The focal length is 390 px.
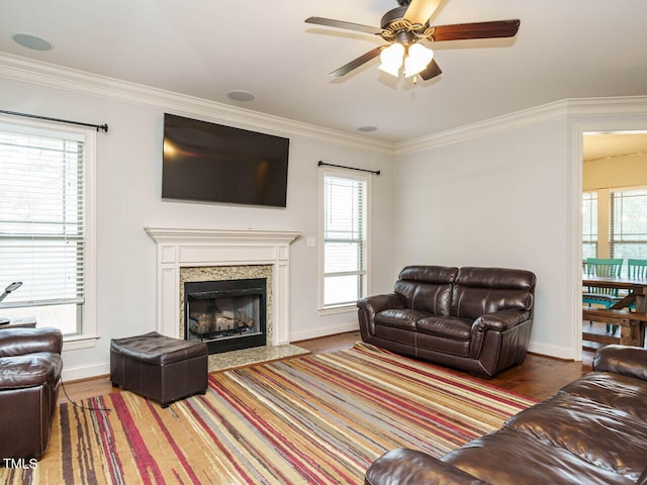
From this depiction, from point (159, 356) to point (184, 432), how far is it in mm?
630

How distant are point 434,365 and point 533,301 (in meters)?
1.24

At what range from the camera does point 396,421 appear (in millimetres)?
2736

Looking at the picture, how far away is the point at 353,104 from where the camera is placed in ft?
14.1

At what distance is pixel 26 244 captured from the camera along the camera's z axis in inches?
132

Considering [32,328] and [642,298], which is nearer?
[32,328]

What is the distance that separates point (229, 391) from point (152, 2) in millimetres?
2859

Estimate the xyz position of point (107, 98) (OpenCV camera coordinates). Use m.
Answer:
(-2.01, -1.34, 3.67)

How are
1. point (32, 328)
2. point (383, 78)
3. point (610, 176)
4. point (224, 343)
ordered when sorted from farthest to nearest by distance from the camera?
point (610, 176)
point (224, 343)
point (383, 78)
point (32, 328)

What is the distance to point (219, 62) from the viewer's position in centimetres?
327

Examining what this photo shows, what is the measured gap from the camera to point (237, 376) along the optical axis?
3.61 m

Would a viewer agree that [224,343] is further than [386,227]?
No

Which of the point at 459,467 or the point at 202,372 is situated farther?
the point at 202,372

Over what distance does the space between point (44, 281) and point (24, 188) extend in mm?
808

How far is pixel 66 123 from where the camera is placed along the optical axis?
344cm

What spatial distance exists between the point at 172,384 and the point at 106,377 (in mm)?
1071

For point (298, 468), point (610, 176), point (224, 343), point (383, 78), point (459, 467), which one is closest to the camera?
point (459, 467)

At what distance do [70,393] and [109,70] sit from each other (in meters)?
2.75

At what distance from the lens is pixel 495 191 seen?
15.9 feet

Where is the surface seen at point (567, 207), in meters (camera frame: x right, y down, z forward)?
(2.60, -0.37, 4.18)

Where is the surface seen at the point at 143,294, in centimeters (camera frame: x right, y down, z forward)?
(-177, 51, 385)

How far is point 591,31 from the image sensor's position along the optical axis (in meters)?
2.78

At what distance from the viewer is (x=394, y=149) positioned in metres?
6.07
